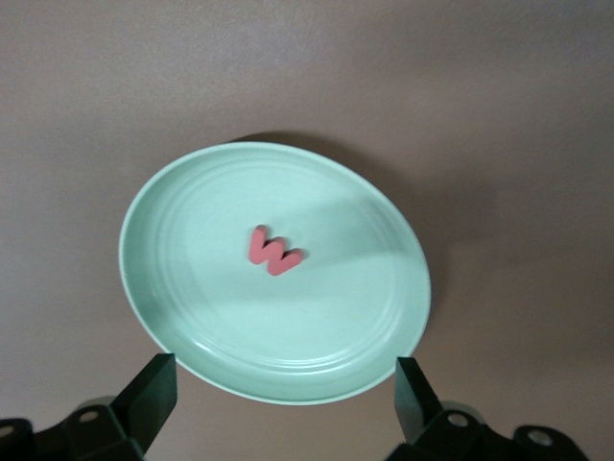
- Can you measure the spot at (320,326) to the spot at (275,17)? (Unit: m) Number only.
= 0.197
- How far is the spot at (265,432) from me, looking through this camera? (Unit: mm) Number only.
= 346
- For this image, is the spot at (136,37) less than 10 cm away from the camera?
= no
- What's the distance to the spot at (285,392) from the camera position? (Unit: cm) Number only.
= 28.4
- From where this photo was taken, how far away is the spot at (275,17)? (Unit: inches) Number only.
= 7.4
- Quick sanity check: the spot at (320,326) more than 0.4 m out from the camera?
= no
